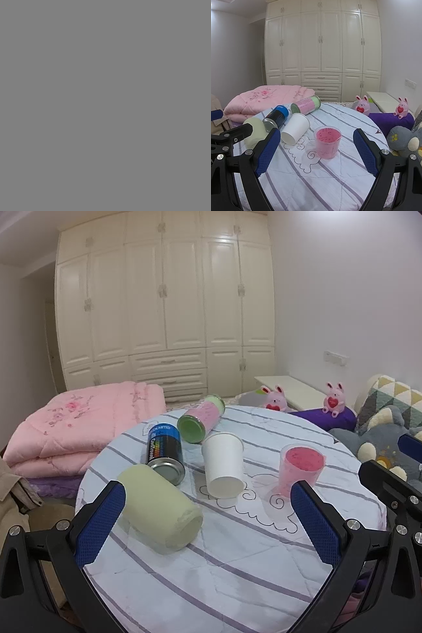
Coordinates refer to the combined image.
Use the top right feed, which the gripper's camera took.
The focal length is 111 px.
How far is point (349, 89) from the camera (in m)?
2.05
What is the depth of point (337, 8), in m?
1.52
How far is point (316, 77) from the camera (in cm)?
206.5
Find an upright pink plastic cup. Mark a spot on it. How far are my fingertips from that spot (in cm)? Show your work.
Where the fingertips would meet: pixel (316, 131), depth ≈ 12.9 cm
Upright pink plastic cup: pixel (328, 144), depth ≈ 22.3 cm
Ahead = object depth − fingertip depth = 22.3 − 12.9 = 9.4 cm
Right of the fingertips ≈ 2.4 cm
Down from the fingertips ≈ 5.7 cm
Total distance = √(ahead² + right² + down²) = √(9.4² + 2.4² + 5.7²) = 11.3 cm
